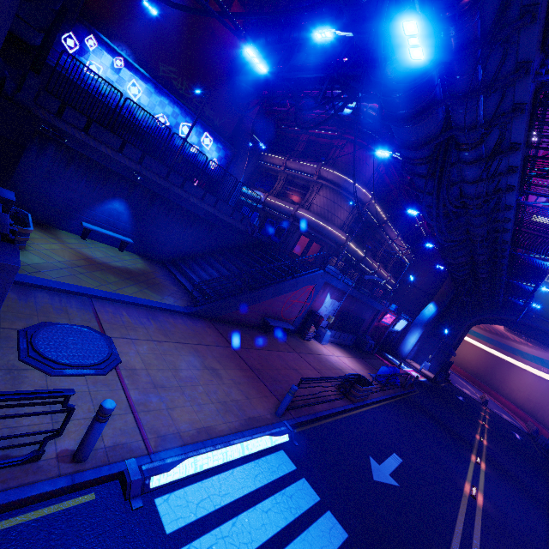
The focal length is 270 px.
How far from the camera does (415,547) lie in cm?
680

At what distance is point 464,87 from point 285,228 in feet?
70.1

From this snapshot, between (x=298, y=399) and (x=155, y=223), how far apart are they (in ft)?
40.3

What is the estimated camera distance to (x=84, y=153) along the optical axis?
12453 mm

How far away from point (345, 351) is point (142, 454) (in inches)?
746

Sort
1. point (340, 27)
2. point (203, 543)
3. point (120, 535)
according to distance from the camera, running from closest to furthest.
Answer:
point (120, 535) → point (203, 543) → point (340, 27)

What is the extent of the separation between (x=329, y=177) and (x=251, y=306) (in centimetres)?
1702

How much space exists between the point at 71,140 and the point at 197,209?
268 inches

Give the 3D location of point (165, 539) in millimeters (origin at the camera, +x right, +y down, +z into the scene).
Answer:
(-1681, 4080, 4219)

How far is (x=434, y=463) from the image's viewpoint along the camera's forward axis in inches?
468

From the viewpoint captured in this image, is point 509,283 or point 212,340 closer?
point 212,340

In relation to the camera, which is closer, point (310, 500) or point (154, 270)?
point (310, 500)

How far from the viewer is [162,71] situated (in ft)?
61.9

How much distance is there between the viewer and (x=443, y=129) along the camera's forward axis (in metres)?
9.84

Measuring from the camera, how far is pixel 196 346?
9.93 m

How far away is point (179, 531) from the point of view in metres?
4.43

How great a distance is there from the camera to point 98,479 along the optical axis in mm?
4359

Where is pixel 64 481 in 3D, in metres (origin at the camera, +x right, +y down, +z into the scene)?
(-3.10, 3.06, 4.05)

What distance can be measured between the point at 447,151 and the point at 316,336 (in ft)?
45.5

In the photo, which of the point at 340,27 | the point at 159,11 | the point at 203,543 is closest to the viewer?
the point at 203,543

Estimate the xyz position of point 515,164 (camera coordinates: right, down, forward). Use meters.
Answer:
(9.63, -4.41, 10.98)

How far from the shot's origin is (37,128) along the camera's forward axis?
1116 cm

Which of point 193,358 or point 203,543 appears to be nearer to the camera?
point 203,543
